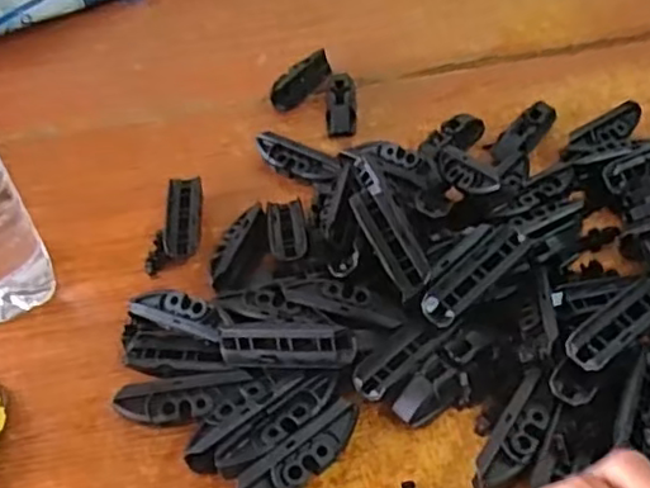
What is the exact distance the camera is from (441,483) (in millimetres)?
349

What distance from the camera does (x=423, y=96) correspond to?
572mm

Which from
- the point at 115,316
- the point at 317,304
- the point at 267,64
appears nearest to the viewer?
the point at 317,304

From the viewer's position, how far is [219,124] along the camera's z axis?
1.881 feet

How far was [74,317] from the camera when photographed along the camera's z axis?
0.45 meters

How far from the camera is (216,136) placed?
1.855ft

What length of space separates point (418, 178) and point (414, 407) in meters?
0.17

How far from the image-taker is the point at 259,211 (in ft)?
1.54

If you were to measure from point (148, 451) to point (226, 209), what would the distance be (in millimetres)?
180

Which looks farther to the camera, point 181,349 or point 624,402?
point 181,349

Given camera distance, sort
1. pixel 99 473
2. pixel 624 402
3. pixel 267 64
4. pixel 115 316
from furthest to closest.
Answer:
pixel 267 64
pixel 115 316
pixel 99 473
pixel 624 402

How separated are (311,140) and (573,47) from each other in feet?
0.78

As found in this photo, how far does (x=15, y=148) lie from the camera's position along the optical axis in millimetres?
573

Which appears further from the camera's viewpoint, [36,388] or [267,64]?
[267,64]

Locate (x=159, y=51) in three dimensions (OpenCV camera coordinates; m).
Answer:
(-0.146, -0.170, 0.663)

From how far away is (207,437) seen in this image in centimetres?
35.4

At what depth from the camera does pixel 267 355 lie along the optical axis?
383mm

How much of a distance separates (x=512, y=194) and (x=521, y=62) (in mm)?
181

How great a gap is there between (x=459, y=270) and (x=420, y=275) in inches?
0.91

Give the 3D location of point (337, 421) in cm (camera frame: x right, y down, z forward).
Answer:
(0.6, 8.6, 36.1)

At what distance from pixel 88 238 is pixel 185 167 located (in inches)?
3.49

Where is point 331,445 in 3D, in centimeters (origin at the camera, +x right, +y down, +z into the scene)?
(0.3, 9.6, 35.3)

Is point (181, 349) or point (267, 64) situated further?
point (267, 64)
